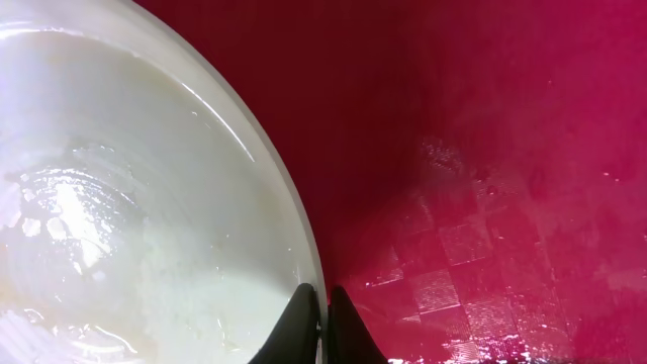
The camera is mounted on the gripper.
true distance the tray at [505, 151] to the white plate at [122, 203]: 4.6 inches
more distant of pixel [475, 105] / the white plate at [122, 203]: The white plate at [122, 203]
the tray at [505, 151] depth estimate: 3.3 inches
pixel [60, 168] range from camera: 4.3 inches
